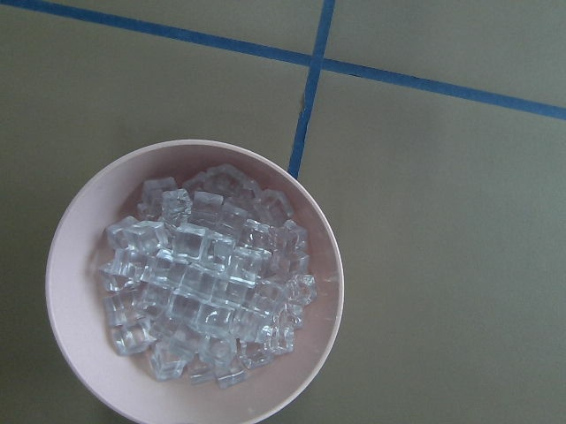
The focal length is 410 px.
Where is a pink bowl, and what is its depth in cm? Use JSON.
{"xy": [72, 291], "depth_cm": 29.8}
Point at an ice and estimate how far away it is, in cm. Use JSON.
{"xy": [199, 274], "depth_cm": 31.2}
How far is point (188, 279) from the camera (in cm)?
31.3
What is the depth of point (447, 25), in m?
0.362
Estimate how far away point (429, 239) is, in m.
0.370
